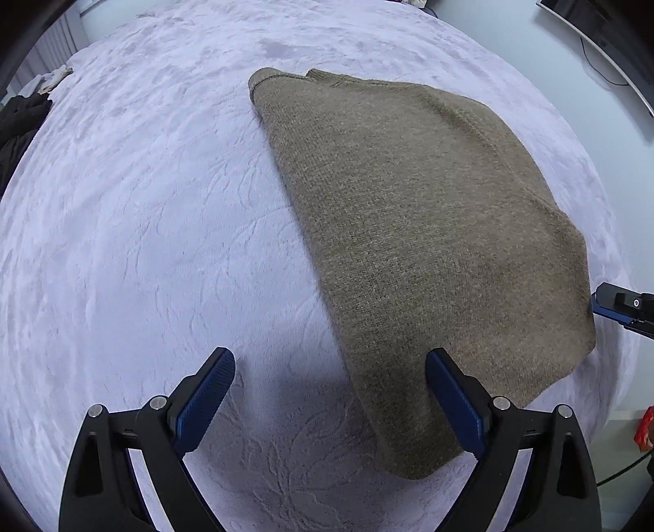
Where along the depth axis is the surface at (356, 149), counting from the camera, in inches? Depth: 5.6 in.
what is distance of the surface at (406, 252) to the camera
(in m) Approximately 0.124 m.
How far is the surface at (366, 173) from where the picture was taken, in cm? I'd say 13.7 cm.
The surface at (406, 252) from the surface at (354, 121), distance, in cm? The distance is about 10.3 cm.
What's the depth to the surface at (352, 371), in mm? That's 115 mm.
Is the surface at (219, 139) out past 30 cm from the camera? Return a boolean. false
